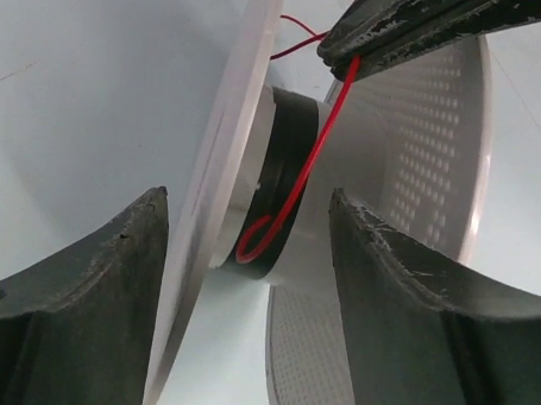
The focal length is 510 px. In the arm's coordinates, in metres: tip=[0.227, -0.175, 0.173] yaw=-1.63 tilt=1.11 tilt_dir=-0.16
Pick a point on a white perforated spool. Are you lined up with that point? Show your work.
White perforated spool: at (427, 96)
Spot straight below the gripper: (231, 212)
Gap right in the image ~ 0.060 m
Gap up in the image ~ 0.035 m
Image right, in the arm's axes = (cos(yaw), sin(yaw)) = (cos(-1.63), sin(-1.63)) = (-0.059, -0.998)
Image up, in the arm's axes = (-sin(yaw), cos(yaw)) = (0.998, -0.059)
Move = gap right * image right + gap up * image up = 0.060 * (-0.059, -0.998) + 0.035 * (0.998, -0.059) = (0.031, -0.062) m
Goal = tip + move = (0.227, -0.175) + (0.031, -0.062) = (0.258, -0.237) m
Distance to move = sqrt(0.031**2 + (-0.062)**2) = 0.069 m
Lined up (within 0.02 m)? 0.069 >= 0.02, so no
